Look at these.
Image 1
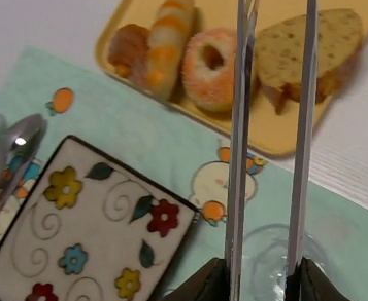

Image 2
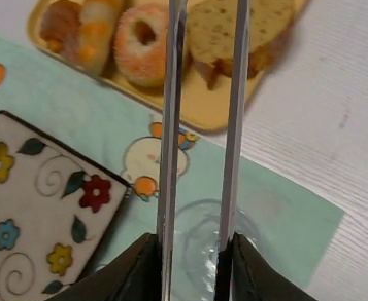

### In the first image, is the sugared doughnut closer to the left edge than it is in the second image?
no

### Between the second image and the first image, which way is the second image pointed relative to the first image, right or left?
right

